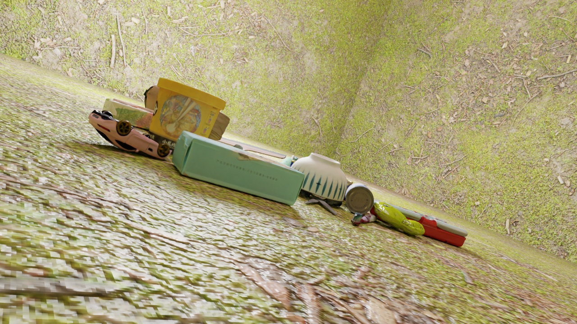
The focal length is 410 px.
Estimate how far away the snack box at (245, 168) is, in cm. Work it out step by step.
Edges: (174, 149), (300, 189)
True size ≈ 18.6 cm
Size in the image = √((300 - 174)² + (189 - 149)²) = 132 px
Depth = focal length × true size / size in the image = 410 × 18.6 / 132 = 57.8 cm
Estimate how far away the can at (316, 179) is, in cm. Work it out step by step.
Edges: (291, 166), (347, 189)
True size ≈ 13.5 cm
Size in the image = √((347 - 291)² + (189 - 166)²) = 61 px
Depth = focal length × true size / size in the image = 410 × 13.5 / 61 = 90.7 cm
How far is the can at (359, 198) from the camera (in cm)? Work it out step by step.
Edges: (359, 182), (359, 213)
True size ≈ 6.1 cm
Size in the image = 213 - 182 = 31 px
Depth = focal length × true size / size in the image = 410 × 6.1 / 31 = 80.7 cm
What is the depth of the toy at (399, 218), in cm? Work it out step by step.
Edges: (373, 204), (423, 234)
True size ≈ 10.7 cm
Size in the image = √((423 - 373)² + (234 - 204)²) = 58 px
Depth = focal length × true size / size in the image = 410 × 10.7 / 58 = 75.6 cm
